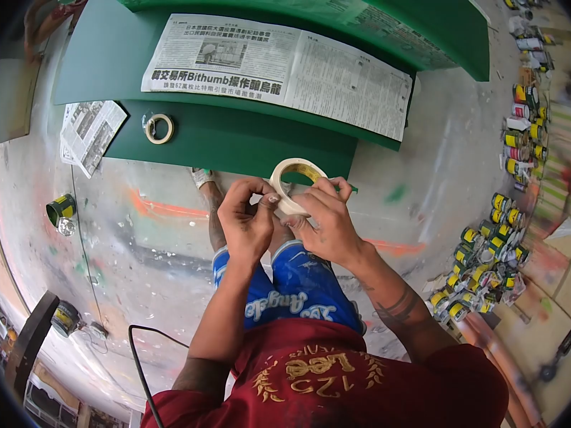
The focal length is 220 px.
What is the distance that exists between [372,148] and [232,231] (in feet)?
3.525

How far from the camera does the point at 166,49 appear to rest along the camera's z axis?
0.330 m

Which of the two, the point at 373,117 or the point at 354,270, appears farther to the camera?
the point at 373,117

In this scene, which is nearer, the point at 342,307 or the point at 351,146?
the point at 342,307

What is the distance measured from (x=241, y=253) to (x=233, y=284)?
0.190 feet

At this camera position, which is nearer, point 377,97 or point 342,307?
point 377,97

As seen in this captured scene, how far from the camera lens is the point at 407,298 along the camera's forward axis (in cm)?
33.7

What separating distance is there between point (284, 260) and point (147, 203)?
910 millimetres

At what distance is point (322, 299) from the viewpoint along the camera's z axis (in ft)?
1.672

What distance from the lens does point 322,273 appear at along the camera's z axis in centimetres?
58.8

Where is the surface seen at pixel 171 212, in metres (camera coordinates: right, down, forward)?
(-0.641, -0.005, 1.117)

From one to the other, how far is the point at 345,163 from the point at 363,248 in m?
0.473

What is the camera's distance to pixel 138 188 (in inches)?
40.74

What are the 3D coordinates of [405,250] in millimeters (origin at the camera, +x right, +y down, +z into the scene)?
(932, 289, 1512)

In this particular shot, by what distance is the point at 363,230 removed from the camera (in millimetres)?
1394

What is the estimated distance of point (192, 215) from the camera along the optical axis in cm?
114.6

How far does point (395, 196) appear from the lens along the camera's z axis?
4.209ft

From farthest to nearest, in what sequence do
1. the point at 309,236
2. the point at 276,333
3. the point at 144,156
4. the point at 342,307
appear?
the point at 144,156
the point at 342,307
the point at 276,333
the point at 309,236

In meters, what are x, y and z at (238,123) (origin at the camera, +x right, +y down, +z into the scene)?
(-0.150, -0.284, 0.640)

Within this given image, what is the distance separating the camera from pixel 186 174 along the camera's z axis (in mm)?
1049

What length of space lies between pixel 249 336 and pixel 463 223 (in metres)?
1.952

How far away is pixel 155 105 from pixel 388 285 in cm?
81.6

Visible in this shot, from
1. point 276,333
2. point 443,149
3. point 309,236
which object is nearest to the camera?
point 309,236
